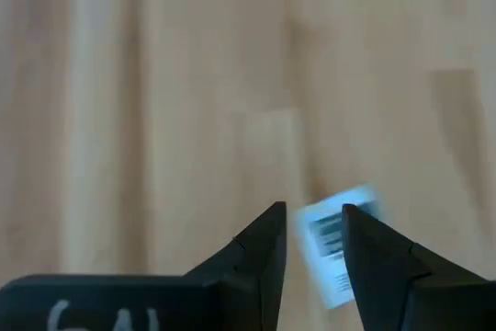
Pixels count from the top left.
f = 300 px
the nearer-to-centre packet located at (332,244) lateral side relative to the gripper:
Right.
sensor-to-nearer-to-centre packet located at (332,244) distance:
16.4 centimetres.
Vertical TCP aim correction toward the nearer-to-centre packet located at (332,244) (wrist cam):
Down.
